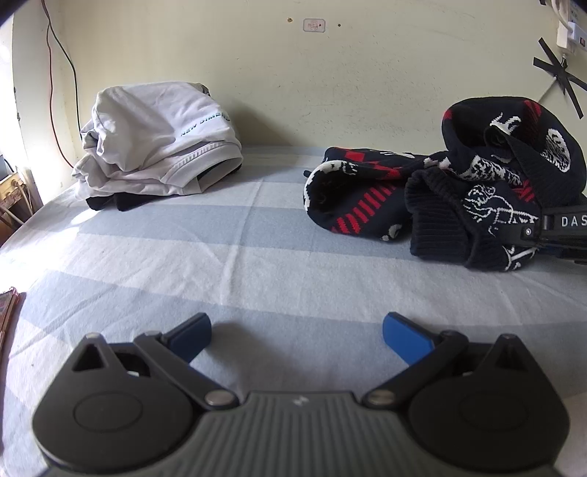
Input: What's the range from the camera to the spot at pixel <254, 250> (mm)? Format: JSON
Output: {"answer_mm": 206}
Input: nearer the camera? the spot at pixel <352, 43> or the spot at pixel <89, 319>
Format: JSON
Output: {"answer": "spot at pixel <89, 319>"}
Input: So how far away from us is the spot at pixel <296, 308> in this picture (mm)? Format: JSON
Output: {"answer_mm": 163}
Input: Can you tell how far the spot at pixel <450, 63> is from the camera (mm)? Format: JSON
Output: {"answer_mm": 319}
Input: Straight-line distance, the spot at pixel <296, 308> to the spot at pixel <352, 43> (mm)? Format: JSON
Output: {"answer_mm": 407}
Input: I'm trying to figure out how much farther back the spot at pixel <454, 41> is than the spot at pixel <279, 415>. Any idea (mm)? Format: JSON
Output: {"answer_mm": 239}
